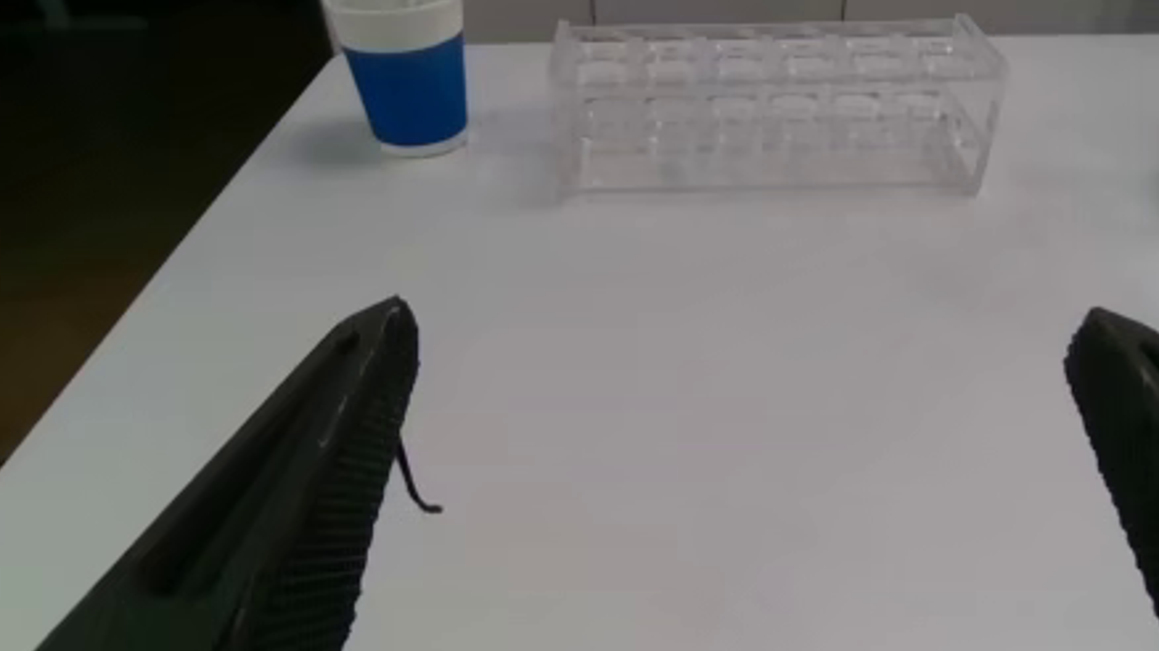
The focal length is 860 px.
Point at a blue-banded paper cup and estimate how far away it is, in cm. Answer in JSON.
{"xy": [398, 19], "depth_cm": 46.5}
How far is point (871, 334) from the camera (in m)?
0.387
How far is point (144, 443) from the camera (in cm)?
34.4
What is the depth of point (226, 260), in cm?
44.1
